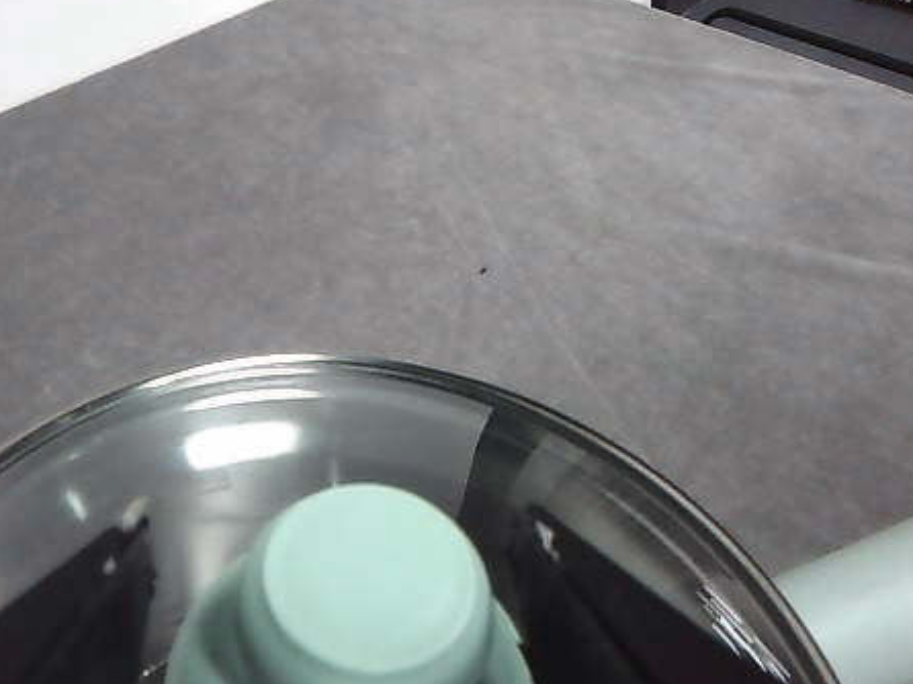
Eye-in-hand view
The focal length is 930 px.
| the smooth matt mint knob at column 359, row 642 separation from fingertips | 2.2cm |
